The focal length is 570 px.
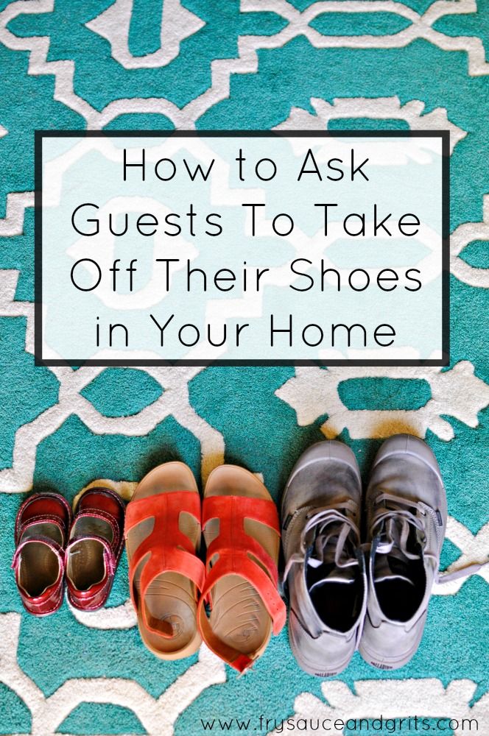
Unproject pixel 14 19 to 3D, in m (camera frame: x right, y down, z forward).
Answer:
(-0.43, -0.65, 1.05)

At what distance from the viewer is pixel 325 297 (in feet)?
3.40

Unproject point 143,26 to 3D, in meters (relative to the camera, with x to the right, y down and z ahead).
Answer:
(-0.19, -0.63, 1.05)

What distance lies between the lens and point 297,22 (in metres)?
1.05

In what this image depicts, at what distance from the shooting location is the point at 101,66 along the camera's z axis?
3.45 feet

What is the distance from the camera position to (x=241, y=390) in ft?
3.34

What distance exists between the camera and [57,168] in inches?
41.3

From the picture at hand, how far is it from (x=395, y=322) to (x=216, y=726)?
767 mm

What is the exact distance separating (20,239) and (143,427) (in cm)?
41

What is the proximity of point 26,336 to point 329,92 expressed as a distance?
28.1 inches

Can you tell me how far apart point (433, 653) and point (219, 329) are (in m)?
0.68

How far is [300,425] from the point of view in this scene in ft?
3.35

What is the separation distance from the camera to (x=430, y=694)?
0.97 m

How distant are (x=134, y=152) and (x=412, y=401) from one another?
0.68 metres

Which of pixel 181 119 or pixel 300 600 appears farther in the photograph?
pixel 181 119

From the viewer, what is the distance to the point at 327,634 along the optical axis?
2.81 feet

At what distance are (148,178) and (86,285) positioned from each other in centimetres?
23

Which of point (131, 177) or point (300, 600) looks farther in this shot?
point (131, 177)

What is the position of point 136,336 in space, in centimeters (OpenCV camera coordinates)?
(-20, -6, 104)

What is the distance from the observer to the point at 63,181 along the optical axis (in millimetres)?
1051

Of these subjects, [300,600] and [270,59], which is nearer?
[300,600]
